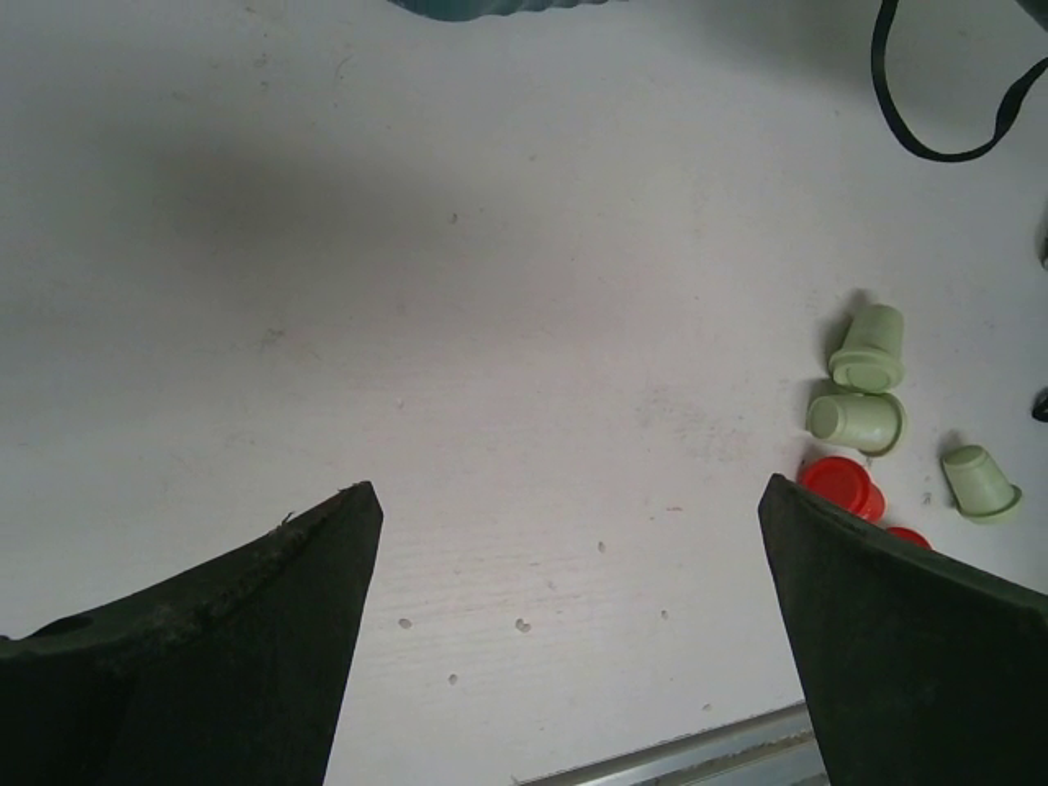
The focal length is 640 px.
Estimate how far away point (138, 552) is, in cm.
21.2
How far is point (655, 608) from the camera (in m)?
0.312
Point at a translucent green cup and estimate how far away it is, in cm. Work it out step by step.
Location: (984, 495)
Edges: (969, 445), (997, 519)
Span in the image = √((997 − 969)² + (519 − 445)²) = 79 px
Physical span ≈ 5.0 cm
Depth = focal length × physical span ÷ span in the image = 640 × 5.0 ÷ 79 = 40.5 cm
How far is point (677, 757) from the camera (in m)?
0.322
